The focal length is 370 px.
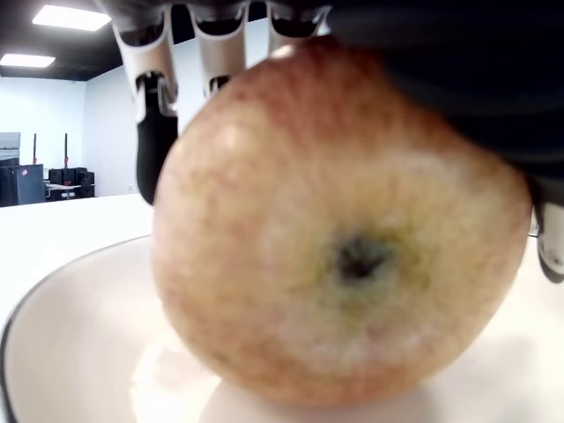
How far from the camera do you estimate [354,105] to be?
0.223 feet

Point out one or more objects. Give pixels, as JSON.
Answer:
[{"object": "apple", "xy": [334, 239]}]
